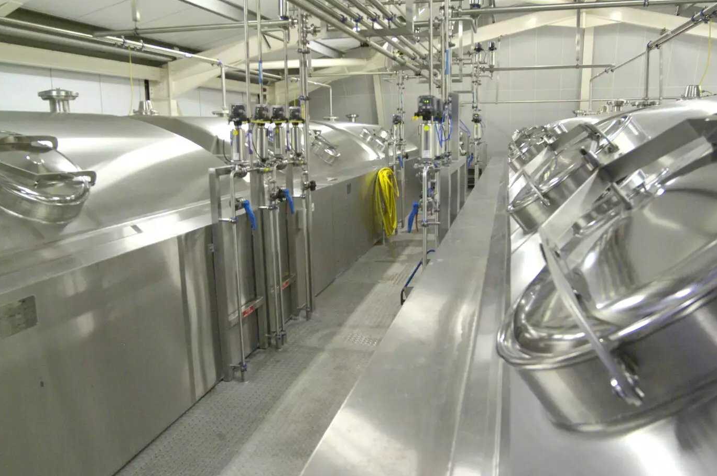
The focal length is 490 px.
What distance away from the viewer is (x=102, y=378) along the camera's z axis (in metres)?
1.60

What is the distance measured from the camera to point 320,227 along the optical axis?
342 centimetres

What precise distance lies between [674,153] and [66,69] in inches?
187

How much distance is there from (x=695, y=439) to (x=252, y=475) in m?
1.59

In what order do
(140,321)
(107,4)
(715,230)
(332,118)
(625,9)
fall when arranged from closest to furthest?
(715,230) → (140,321) → (107,4) → (332,118) → (625,9)

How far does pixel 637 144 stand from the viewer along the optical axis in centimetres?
140

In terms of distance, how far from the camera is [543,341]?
625 mm

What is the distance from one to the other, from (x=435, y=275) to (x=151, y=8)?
393 centimetres

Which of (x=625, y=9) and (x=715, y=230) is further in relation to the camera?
(x=625, y=9)

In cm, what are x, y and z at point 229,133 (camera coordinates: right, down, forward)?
(-83, -68, 319)

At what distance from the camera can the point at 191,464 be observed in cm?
177

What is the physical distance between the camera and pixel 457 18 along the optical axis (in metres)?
3.38

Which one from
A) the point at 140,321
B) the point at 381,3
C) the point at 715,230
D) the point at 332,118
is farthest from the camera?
the point at 332,118

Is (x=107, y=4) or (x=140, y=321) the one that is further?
(x=107, y=4)

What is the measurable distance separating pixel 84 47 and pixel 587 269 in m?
4.83

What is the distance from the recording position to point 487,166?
4.97 metres

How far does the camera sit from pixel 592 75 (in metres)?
7.16

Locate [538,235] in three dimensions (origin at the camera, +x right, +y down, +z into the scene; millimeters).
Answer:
(492, -8, 1307)

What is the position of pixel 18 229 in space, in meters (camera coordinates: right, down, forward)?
(-1.02, -0.03, 1.52)

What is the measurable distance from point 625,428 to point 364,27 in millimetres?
2764

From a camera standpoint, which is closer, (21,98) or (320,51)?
(21,98)

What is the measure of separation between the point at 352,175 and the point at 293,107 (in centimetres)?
134

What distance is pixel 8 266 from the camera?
1.42 metres
